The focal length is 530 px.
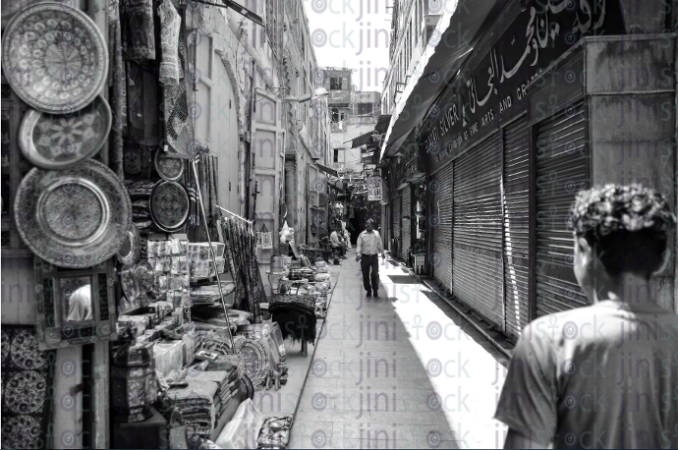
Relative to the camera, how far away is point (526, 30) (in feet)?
19.4

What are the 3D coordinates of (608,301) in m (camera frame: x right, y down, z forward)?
(0.82, 0.23, 1.61)

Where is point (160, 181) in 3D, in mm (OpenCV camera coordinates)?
(-1667, -409, 4977)

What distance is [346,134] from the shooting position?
169ft

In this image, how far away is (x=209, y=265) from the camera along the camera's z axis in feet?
20.1

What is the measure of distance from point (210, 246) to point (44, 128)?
9.25 feet

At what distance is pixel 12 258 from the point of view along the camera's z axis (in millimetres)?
3027

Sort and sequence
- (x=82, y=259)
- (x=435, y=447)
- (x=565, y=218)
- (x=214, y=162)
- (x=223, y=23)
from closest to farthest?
(x=82, y=259) → (x=435, y=447) → (x=565, y=218) → (x=214, y=162) → (x=223, y=23)

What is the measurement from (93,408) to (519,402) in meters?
2.59

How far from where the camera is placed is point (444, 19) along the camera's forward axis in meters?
6.78

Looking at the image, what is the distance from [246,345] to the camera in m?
5.48

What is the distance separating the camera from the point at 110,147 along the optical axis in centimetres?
337

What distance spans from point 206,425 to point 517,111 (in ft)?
16.2

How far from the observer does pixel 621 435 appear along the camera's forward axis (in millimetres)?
1558

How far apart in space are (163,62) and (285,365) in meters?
3.44

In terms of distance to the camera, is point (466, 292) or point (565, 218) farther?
point (466, 292)

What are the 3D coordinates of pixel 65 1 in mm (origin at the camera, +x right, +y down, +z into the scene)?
(-1577, -1289, 3068)

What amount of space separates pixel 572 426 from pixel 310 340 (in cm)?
535

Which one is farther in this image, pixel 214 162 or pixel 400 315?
pixel 400 315

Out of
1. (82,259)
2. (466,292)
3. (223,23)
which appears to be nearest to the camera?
(82,259)

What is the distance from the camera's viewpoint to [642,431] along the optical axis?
1.56 m

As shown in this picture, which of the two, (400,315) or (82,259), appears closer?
(82,259)

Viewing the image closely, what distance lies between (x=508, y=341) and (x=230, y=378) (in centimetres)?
417
